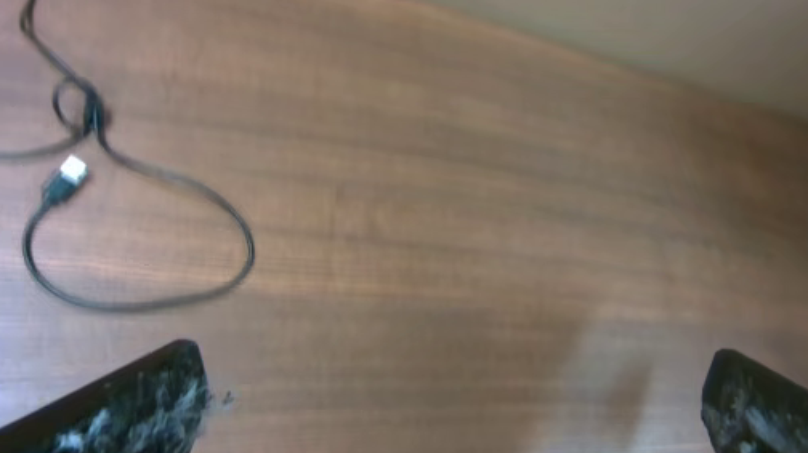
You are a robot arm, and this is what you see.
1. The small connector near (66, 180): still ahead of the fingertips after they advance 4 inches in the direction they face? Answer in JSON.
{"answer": true}
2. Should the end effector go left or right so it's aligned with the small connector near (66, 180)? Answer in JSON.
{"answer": "left"}
